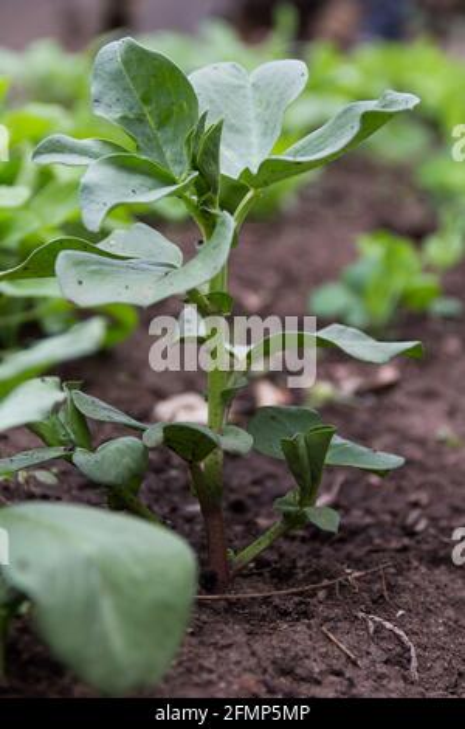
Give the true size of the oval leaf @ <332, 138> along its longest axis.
~6 centimetres.
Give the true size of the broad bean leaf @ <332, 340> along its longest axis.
~6 centimetres.
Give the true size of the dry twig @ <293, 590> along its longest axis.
~7 centimetres.
